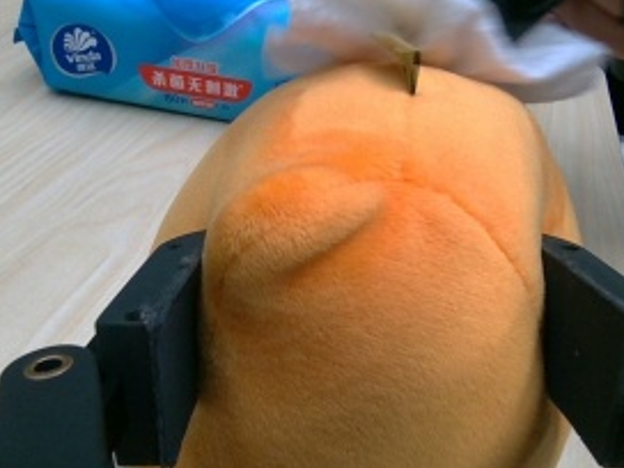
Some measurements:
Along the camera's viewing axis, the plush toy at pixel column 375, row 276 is 68 millimetres out.
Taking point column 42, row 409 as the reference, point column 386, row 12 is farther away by 45 millimetres.
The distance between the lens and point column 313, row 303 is 69 millimetres.
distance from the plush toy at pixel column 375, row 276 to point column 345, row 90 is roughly 35 millimetres
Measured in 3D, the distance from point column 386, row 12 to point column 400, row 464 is 84 millimetres.
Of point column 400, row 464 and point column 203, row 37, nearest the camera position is point column 400, row 464.
